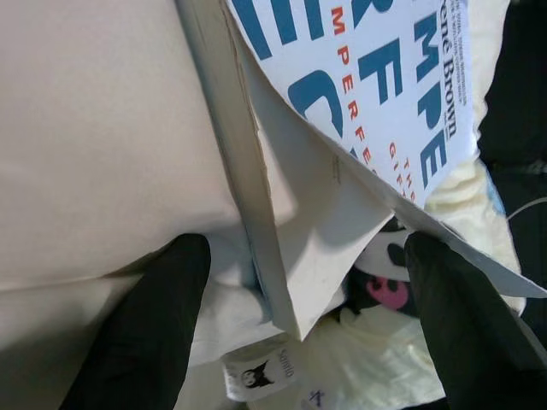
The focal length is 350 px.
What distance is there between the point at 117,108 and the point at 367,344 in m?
0.290

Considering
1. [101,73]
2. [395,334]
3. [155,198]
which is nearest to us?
[101,73]

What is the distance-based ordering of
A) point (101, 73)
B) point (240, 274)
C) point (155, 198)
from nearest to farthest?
1. point (101, 73)
2. point (155, 198)
3. point (240, 274)

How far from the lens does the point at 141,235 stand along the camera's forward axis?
0.272 ft

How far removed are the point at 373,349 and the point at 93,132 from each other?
11.38 inches

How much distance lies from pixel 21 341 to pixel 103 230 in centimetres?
2.6

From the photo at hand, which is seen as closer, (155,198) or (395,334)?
(155,198)

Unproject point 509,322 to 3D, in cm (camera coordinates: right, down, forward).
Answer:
(4.4, 2.3, 6.5)

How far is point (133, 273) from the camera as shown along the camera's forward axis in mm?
85

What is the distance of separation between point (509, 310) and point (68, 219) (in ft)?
0.309

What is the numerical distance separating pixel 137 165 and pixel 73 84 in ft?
0.072

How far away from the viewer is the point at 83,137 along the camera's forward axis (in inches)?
2.78

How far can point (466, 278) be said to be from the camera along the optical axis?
75 millimetres

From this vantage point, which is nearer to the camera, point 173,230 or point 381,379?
point 173,230

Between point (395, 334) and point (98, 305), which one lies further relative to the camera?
point (395, 334)

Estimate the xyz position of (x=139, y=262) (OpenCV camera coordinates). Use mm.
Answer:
(-32, 14, 83)

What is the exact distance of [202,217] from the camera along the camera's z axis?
0.328 feet

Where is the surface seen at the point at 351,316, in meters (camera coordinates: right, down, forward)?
(0.069, 0.103, 0.315)

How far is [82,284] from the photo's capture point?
0.075m

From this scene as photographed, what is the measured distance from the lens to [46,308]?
0.226 ft

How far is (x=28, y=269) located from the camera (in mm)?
73

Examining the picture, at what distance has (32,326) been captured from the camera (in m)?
0.068

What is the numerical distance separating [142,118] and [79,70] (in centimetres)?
1.5
